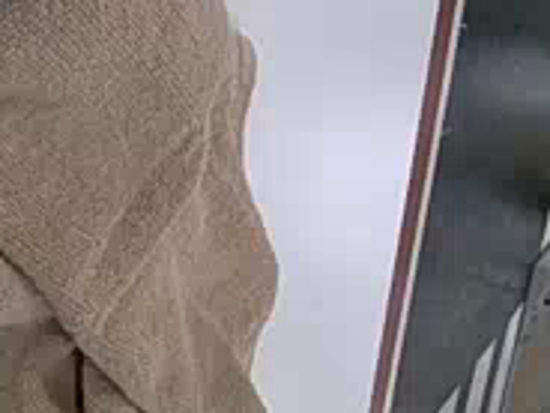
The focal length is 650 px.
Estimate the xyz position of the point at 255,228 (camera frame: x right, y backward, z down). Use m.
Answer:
(-0.011, -0.362, 0.012)

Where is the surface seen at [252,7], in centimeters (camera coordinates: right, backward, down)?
(-1.2, -34.0, -10.7)

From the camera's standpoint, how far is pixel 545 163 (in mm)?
5634

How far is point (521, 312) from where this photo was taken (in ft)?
21.033

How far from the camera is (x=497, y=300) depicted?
5370 millimetres

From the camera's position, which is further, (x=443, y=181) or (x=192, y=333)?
(x=443, y=181)

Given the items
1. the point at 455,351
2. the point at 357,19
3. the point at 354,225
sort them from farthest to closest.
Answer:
the point at 455,351, the point at 354,225, the point at 357,19

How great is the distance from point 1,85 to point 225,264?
182 mm

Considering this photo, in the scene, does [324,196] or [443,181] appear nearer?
[324,196]

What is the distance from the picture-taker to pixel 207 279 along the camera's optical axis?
1.159ft

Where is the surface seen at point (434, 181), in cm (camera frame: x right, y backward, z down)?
(79.2, -328.3, -13.1)

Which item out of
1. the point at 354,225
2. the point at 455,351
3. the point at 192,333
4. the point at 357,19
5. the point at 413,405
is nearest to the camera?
the point at 192,333

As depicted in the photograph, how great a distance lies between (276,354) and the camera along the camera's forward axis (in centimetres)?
47.5

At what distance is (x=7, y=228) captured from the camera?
8.72 inches

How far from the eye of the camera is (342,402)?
610 millimetres

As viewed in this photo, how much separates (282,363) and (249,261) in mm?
143

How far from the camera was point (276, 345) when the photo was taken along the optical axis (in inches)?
18.55

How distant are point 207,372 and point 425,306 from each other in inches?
137.36

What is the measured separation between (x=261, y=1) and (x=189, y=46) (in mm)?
107

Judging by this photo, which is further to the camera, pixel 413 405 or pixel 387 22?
pixel 413 405

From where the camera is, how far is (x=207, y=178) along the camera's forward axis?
0.318m

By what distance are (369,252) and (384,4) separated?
210 mm

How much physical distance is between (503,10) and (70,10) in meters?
3.738
